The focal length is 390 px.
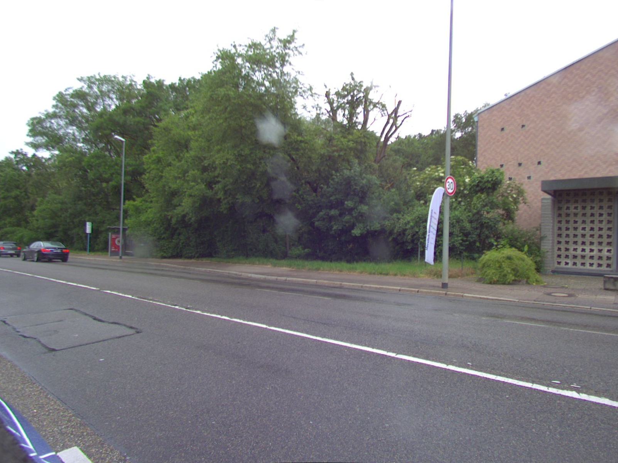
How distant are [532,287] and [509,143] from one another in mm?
12859

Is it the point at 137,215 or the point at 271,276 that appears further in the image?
the point at 137,215

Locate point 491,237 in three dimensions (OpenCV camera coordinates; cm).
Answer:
(813, 25, 1689)

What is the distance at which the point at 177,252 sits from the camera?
3199cm

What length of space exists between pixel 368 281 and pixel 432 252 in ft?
11.1

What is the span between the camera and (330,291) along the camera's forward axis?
11940mm

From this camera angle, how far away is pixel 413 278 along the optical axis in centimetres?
1487

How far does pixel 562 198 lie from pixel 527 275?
6723 millimetres

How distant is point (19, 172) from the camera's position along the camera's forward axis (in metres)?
58.8

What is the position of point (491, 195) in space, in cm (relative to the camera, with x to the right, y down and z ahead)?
(827, -160, 1719)

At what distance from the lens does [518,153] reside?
21.4m

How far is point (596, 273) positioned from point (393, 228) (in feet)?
28.1

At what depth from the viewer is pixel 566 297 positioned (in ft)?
32.8

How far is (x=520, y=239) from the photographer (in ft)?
54.5

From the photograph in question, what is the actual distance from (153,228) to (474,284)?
26431mm

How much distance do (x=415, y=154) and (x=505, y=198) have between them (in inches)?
1627

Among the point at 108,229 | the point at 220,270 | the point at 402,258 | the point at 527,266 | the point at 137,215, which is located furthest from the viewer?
the point at 137,215

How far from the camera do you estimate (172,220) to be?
3248cm

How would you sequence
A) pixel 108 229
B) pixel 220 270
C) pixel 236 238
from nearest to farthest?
pixel 220 270
pixel 236 238
pixel 108 229

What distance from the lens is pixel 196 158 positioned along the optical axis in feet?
88.4

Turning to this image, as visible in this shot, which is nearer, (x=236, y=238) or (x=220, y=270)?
(x=220, y=270)

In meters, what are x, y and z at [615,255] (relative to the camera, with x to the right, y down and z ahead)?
(12.80, 0.97, 15.66)

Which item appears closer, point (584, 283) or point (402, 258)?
point (584, 283)
